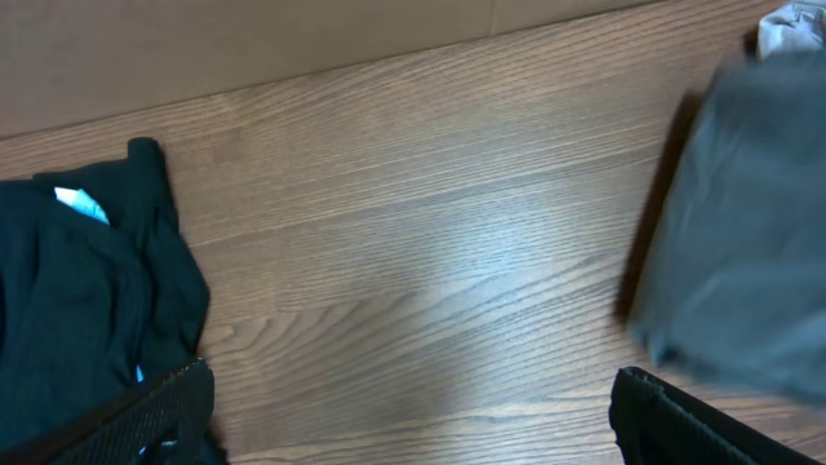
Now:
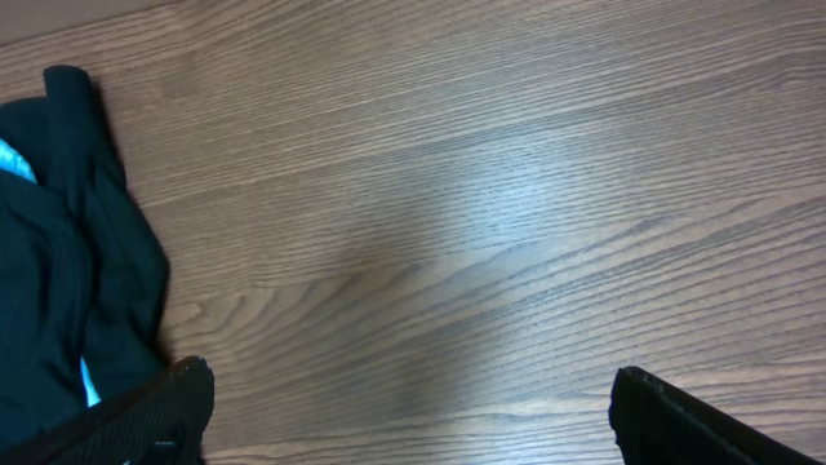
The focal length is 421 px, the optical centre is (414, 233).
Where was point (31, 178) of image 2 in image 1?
[107, 222]
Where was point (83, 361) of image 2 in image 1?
[138, 367]
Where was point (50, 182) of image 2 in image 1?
[124, 226]
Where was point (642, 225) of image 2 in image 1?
[587, 260]
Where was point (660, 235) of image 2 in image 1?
[602, 268]
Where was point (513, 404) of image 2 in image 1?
[491, 408]
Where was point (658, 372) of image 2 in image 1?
[608, 379]
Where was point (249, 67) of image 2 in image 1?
[283, 140]
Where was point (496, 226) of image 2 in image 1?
[475, 262]
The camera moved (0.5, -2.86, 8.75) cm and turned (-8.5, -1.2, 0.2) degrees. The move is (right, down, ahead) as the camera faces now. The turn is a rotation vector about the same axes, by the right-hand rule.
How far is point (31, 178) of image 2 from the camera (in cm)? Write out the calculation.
In image 1: (107, 222)
Lens distortion: small
Without the rotation = (107, 222) rotated by (8.5, 1.2, -0.2) degrees = (116, 160)
Shift in x = 116 - 31 = 85 px
Pixels from centre = 116 - 414 = -298 px
Depth = (focal length × move right - pixels from centre × move ahead) / shift = (421 × 0.5 - (-298) × 8.75) / 85 = (210.5 - (-2607.5)) / 85 = 2818 / 85 = 33.2 cm
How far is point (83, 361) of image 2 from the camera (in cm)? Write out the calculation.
In image 1: (138, 367)
Lens distortion: small
Without the rotation = (138, 367) rotated by (8.5, 1.2, -0.2) degrees = (160, 300)
Shift in x = 160 - 83 = 77 px
Pixels from centre = 160 - 414 = -254 px
Depth = (focal length × move right - pixels from centre × move ahead) / shift = (421 × 0.5 - (-254) × 8.75) / 77 = (210.5 - (-2222.5)) / 77 = 2433 / 77 = 31.6 cm
